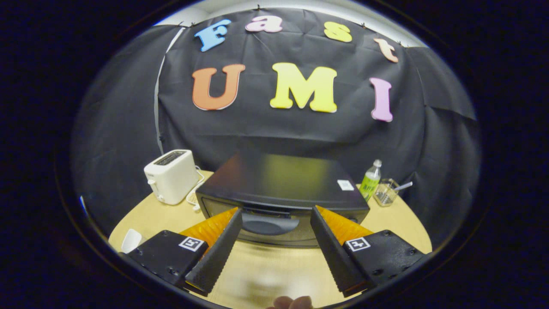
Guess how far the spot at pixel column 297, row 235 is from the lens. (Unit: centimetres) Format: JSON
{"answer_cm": 23.2}
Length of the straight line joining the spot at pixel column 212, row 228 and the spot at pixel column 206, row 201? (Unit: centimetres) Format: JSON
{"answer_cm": 15.0}
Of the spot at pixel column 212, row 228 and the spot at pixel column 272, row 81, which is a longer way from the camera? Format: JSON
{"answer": "spot at pixel column 272, row 81"}
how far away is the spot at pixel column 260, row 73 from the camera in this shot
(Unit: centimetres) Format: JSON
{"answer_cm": 58.2}
